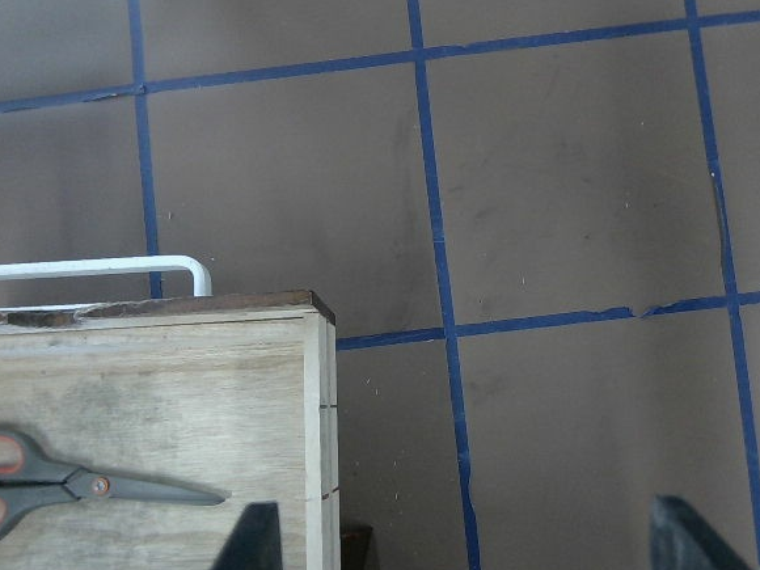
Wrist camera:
**Is the scissors at column 29, row 481 further left than the gripper is? Reply YES or NO.**
YES

**pointing at the white bar handle at column 152, row 262: required horizontal and vertical move
[centimeters] Reply in plain English.**
18 cm to the left and 5 cm up.

**how far forward must the claw go to be level with the scissors at column 29, row 481
[centimeters] Reply in plain English.**
I'd say 22 cm.

**How far does the hand need to go straight ahead to be even with the white bar handle at column 152, row 262, in centimeters? Reply in plain English.**
About 23 cm along the axis.

